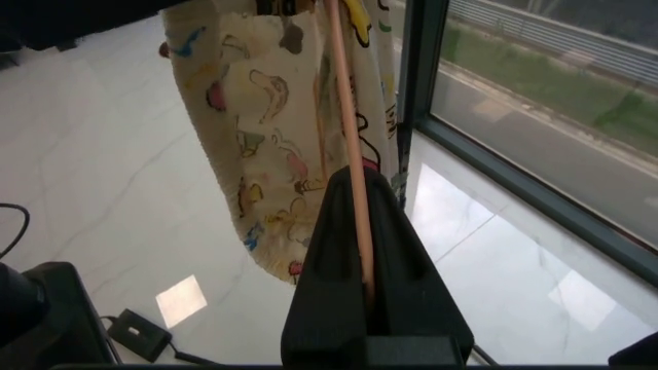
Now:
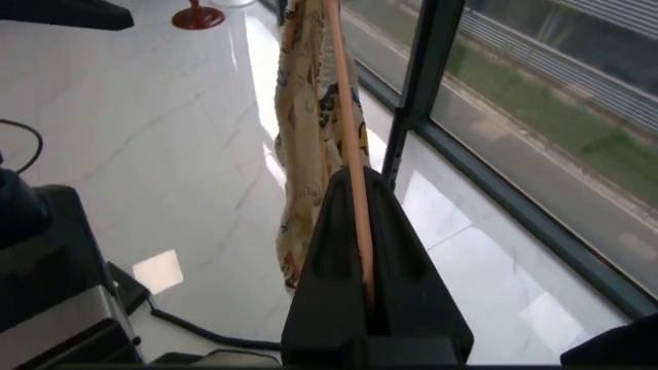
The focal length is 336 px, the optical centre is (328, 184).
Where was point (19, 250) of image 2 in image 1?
[18, 346]
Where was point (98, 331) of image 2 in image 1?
out of view
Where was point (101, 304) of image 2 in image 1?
out of view
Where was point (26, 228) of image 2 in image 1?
[22, 322]
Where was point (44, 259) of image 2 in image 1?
[46, 352]
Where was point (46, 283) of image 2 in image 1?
out of view
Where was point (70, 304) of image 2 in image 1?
out of view
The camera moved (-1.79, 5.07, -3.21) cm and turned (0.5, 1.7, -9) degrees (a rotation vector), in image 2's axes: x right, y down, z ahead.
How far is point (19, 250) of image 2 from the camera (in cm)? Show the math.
In image 1: (18, 346)
Lens distortion: too large to triangulate
Depth by eye ≈ 39.9 cm
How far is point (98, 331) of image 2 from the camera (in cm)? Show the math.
In image 1: out of view, so can't triangulate
Depth by eye ≈ 35.6 cm
